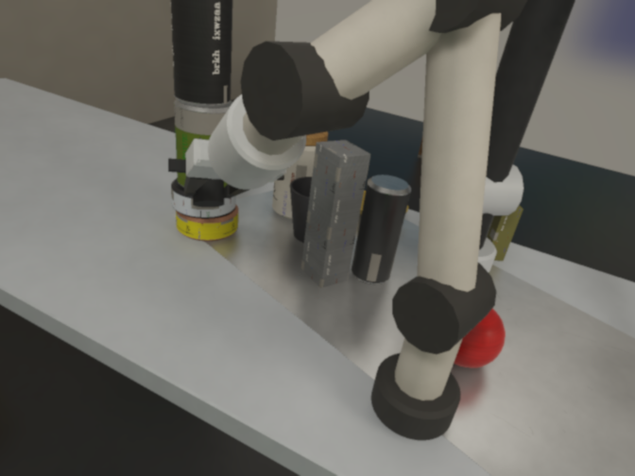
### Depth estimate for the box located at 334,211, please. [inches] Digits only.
19.6

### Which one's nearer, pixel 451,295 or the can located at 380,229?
pixel 451,295

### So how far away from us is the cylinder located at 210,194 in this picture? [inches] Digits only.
20.8

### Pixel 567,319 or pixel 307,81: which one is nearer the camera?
pixel 307,81

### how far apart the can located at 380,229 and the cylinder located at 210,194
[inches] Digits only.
8.1

